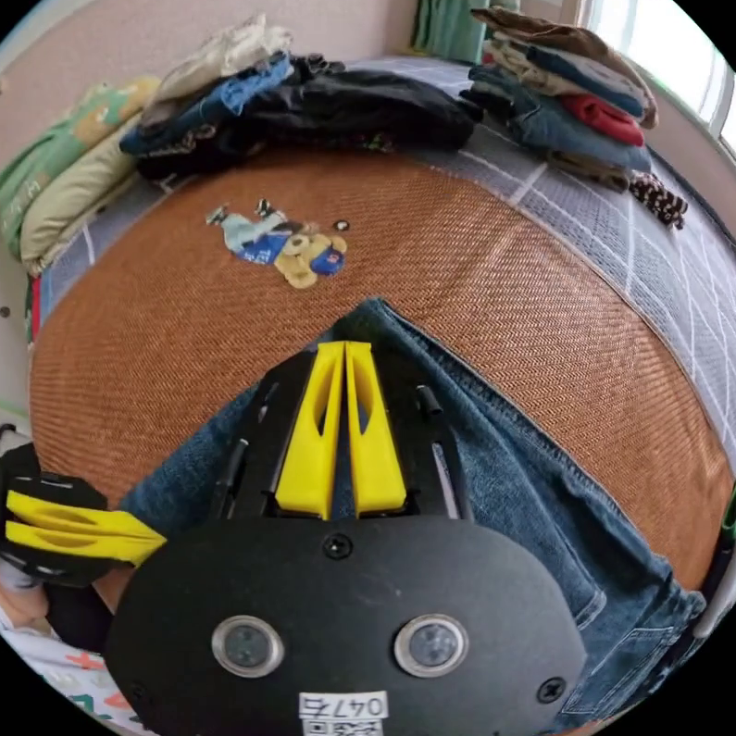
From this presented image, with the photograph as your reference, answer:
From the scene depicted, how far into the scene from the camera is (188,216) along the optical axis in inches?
15.23

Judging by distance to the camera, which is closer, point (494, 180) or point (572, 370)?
point (572, 370)

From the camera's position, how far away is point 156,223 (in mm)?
393

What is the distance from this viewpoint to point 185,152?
0.382 m

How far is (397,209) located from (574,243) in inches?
13.87

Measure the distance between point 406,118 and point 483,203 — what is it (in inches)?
9.32

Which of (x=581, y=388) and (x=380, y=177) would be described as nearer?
(x=581, y=388)

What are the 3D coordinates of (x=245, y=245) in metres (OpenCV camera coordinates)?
(-0.188, -0.187, 0.348)

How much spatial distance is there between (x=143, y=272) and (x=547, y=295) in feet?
2.236

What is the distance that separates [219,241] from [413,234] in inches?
12.30

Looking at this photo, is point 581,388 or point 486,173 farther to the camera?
point 486,173

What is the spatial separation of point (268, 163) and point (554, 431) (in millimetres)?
697

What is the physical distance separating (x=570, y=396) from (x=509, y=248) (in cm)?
24.7

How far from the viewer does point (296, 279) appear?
32.6 centimetres

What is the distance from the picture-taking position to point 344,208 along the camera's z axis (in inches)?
14.86

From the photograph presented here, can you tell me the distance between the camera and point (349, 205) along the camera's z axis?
1.246 feet

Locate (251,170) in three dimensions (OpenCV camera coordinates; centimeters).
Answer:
(-24.6, -41.5, 42.2)

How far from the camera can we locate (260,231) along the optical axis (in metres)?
0.357

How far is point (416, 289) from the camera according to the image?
1.080 feet

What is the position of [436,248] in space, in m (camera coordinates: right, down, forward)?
(0.103, -0.176, 0.356)

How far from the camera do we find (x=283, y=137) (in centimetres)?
41.0
